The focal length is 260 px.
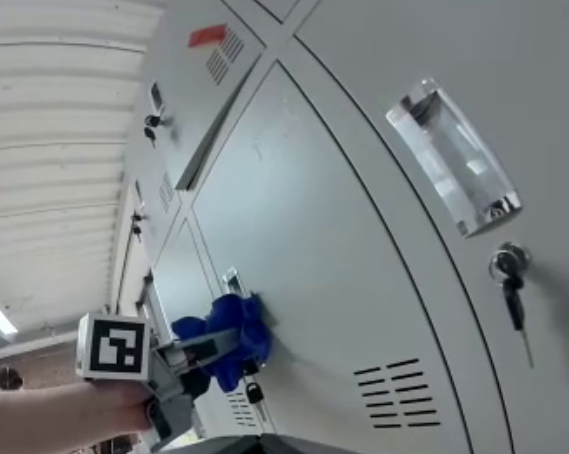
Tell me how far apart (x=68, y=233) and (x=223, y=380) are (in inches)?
116.82

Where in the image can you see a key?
(510,282)

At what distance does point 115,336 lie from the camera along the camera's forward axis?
0.701 feet

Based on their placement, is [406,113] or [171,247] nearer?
[406,113]

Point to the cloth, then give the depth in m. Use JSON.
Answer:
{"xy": [225, 320], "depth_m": 0.308}

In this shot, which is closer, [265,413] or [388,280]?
[388,280]

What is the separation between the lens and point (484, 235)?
0.148 meters

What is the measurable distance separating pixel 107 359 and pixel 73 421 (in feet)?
0.257

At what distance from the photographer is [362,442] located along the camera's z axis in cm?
19.3

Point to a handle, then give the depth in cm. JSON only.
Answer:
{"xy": [449, 160], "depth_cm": 16.6}

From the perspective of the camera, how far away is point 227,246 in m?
0.360

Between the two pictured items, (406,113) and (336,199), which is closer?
(406,113)

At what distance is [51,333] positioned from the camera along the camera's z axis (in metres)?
3.050

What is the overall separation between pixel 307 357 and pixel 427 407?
0.129 metres

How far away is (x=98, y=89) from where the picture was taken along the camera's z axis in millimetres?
1459

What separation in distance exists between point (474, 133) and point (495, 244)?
0.070m

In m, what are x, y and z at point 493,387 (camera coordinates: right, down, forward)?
(0.143, 0.094, 0.129)

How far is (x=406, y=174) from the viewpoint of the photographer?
0.188m

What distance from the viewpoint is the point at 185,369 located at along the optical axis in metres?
0.250

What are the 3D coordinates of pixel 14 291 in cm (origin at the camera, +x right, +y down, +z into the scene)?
(-344.7, 55.8, 234.1)
